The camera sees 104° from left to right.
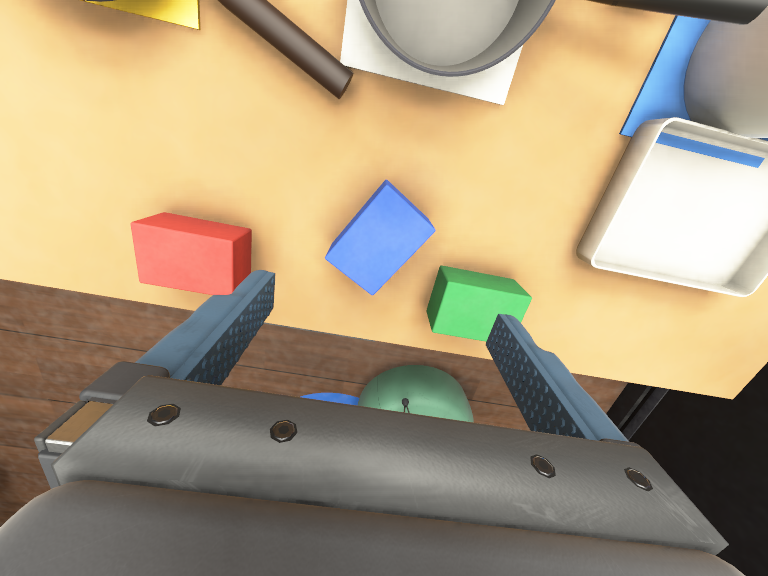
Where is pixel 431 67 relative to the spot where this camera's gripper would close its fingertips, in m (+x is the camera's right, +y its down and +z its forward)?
(0.034, -0.173, 0.069)

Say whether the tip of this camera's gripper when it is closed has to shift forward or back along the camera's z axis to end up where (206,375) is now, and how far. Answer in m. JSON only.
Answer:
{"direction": "back", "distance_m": 0.065}

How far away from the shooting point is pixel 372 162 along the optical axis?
0.28 meters

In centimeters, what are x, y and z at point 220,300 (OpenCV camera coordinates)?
(-6.0, 0.5, 11.1)

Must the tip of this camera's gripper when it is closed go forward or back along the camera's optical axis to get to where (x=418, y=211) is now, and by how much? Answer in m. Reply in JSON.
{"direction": "forward", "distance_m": 0.117}

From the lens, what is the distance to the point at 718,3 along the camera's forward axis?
0.585 feet

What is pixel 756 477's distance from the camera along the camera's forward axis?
3.192ft

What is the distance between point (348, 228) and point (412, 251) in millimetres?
60

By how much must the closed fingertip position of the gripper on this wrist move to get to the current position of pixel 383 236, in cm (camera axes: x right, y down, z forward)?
(-0.2, -5.6, 10.9)

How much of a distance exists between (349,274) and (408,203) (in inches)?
3.21

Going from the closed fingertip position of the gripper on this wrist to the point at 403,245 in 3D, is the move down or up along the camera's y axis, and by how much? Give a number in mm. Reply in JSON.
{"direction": "up", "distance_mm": 49}

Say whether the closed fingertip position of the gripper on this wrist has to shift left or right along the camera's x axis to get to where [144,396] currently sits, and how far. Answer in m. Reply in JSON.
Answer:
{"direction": "left", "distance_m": 0.045}

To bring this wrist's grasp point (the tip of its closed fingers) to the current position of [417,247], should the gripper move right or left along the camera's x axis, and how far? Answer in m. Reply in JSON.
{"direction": "right", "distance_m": 0.028}

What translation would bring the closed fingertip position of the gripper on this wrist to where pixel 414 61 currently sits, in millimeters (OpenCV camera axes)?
(20, -171, 61)

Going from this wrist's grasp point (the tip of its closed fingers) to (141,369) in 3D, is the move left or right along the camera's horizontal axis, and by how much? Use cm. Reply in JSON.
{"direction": "left", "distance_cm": 5.9}

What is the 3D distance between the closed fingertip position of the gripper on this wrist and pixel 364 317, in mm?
198

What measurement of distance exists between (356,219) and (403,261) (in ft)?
0.18

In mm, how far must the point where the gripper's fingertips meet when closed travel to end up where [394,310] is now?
193

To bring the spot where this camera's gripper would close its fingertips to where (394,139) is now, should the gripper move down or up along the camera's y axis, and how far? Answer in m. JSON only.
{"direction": "up", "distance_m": 0.144}

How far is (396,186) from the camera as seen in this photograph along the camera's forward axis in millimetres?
287
